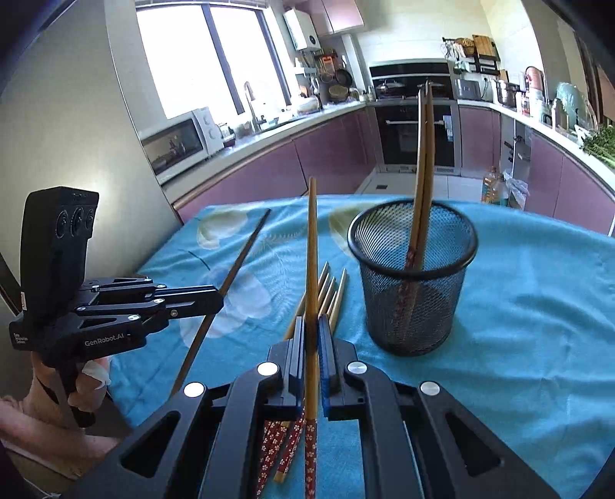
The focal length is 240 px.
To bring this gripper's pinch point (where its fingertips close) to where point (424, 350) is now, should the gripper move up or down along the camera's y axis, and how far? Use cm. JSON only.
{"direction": "down", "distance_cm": 3.2}

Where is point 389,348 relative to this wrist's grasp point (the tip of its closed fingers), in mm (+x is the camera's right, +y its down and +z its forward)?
(66, 32, 49)

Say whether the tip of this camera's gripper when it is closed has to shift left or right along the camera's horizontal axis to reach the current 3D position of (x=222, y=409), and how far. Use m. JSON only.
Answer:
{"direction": "left", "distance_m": 0.030}

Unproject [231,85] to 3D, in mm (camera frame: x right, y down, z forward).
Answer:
(-603, -1410, 1367)

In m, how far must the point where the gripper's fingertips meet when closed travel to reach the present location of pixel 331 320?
0.095

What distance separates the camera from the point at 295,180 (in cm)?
115.2

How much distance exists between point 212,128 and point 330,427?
1.142 meters

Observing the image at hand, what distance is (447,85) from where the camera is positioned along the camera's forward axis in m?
1.494

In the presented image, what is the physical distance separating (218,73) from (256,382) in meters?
2.013

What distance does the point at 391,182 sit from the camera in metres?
2.074

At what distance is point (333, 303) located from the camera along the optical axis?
23.7 centimetres

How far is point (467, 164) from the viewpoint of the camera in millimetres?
1757

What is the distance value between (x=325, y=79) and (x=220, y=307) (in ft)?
9.373

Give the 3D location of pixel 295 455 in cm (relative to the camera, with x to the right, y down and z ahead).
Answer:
(-1.0, 13.9, 13.2)

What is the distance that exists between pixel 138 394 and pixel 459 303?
36.6 cm

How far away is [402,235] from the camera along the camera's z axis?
0.590 feet

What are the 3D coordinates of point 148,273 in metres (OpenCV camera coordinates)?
(-0.328, 0.016, 0.403)

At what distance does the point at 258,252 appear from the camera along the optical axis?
1.135ft

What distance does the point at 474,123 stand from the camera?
144.3cm

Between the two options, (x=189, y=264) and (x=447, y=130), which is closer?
(x=189, y=264)

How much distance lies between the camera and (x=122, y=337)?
95 millimetres

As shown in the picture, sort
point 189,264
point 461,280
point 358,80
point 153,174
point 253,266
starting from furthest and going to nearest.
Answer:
point 358,80
point 153,174
point 189,264
point 253,266
point 461,280

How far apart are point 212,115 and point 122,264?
0.813 metres

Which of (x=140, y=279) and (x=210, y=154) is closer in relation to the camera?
(x=140, y=279)

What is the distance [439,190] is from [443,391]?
214.6cm

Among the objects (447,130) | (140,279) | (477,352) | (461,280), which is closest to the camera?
(461,280)

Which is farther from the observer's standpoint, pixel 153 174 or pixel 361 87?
pixel 361 87
